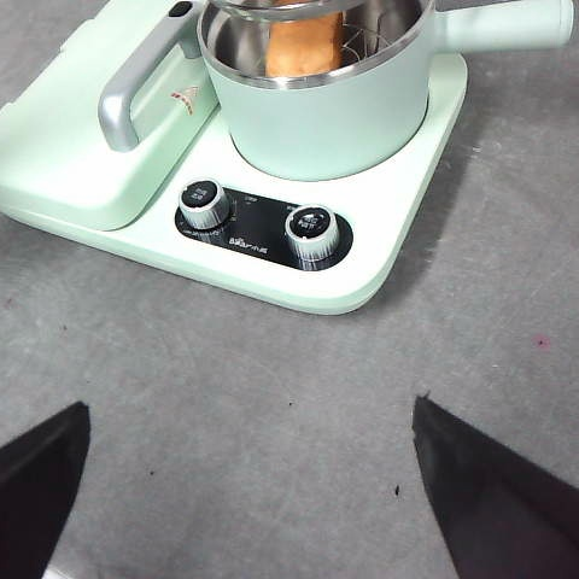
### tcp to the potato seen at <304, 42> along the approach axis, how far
~27.8 cm

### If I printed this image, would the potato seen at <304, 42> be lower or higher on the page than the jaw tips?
higher

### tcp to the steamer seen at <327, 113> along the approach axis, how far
~25.1 cm

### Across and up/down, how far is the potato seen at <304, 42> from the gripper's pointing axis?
3.4 cm to the right and 9.2 cm up

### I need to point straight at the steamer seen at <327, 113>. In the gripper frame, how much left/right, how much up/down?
4.7 cm to the right and 5.0 cm up

